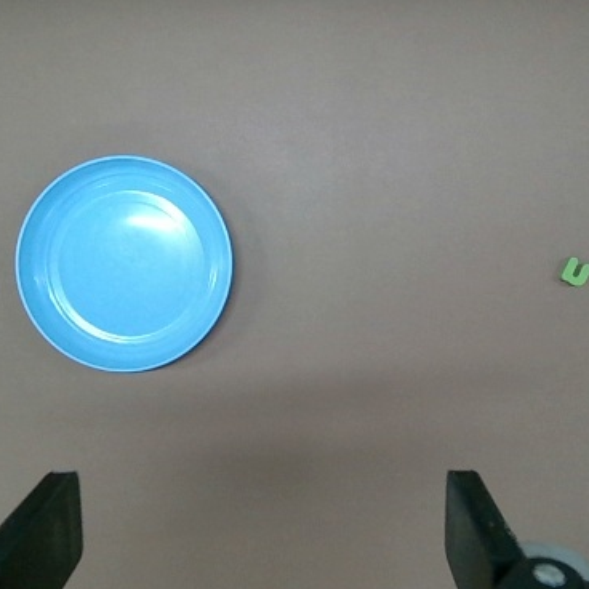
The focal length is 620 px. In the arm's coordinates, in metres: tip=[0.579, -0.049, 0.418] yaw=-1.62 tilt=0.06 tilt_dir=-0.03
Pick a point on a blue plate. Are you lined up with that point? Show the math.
Blue plate: pixel (124, 255)
Where the gripper would land: (295, 304)
Error right in the picture ≈ -0.159 m
Error up in the picture ≈ 0.050 m
Picture right, in the arm's axes = (cos(yaw), sin(yaw)) = (cos(-1.62), sin(-1.62)) = (-0.049, -0.999)
Picture up, in the arm's axes = (-sin(yaw), cos(yaw)) = (0.999, -0.049)
Move = error right × picture right + error up × picture up = -0.159 × (-0.049, -0.999) + 0.050 × (0.999, -0.049) = (0.058, 0.156) m
Target = tip + move = (0.579, -0.049) + (0.058, 0.156) = (0.637, 0.107) m
Distance to move = √(0.058² + 0.156²) = 0.166 m
Lined up (within 0.02 m)? 0.166 ≥ 0.02, so no
